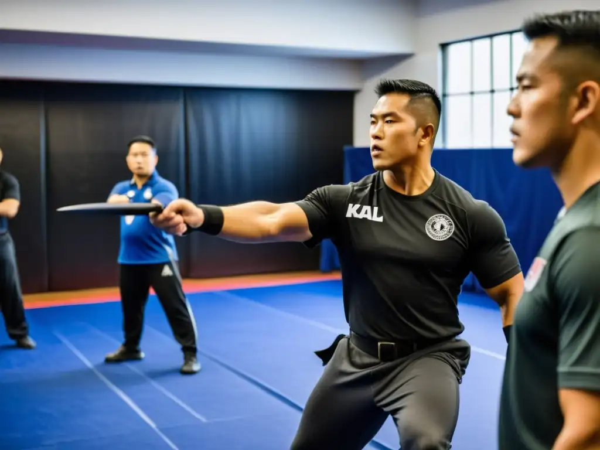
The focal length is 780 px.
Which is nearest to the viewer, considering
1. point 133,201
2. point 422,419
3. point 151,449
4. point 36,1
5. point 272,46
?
point 422,419

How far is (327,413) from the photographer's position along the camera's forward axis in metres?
2.91

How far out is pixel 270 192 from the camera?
11047mm

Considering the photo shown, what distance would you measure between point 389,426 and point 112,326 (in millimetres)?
3834

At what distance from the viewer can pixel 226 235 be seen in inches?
112

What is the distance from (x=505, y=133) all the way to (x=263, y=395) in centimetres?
554

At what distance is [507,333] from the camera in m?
2.95

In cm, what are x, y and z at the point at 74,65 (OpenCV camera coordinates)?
(-274, -193, 949)

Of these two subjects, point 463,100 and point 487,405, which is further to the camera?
point 463,100

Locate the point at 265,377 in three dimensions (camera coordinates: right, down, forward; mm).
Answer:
(-257, 1123, 5766)

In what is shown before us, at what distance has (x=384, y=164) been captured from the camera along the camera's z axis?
314 cm

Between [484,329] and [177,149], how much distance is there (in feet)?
16.2

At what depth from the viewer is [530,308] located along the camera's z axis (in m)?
1.44

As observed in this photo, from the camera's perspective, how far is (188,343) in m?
6.04

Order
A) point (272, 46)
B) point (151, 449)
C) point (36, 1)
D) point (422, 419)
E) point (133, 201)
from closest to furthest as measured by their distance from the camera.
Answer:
1. point (422, 419)
2. point (151, 449)
3. point (133, 201)
4. point (36, 1)
5. point (272, 46)

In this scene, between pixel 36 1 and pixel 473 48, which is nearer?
pixel 36 1

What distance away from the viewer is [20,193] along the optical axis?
9.45 m

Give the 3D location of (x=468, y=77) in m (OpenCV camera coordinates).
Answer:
(2.15, -1.89, 9.98)

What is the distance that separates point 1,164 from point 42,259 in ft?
4.14

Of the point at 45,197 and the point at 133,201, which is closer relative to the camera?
the point at 133,201

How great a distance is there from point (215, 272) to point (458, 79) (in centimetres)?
417

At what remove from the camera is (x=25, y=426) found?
4723 millimetres

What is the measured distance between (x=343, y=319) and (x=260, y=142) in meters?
3.69
